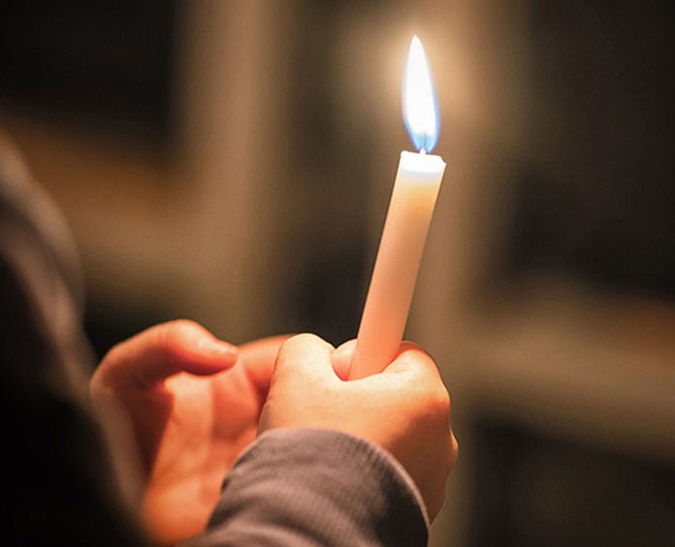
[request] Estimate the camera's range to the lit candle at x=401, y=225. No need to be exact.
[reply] Around 58 cm
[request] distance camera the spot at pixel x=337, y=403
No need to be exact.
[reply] Around 61 cm
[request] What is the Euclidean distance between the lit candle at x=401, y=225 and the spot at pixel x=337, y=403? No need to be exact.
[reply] Around 9 cm
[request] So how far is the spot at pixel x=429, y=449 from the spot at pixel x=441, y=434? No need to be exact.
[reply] Around 1 cm
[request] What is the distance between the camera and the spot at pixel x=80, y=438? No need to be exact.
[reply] Around 56 cm
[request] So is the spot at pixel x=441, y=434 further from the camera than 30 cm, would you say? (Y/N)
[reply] Y
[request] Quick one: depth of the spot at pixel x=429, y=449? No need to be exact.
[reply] Around 63 cm
